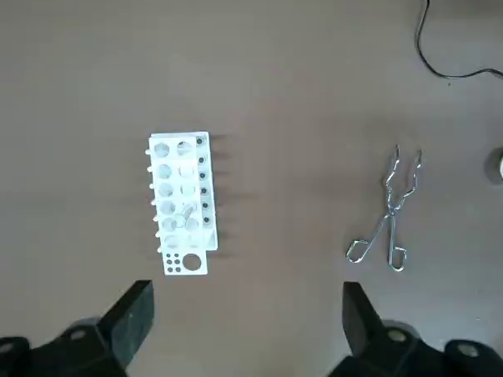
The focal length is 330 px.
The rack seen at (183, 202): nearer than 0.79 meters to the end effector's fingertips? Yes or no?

Yes

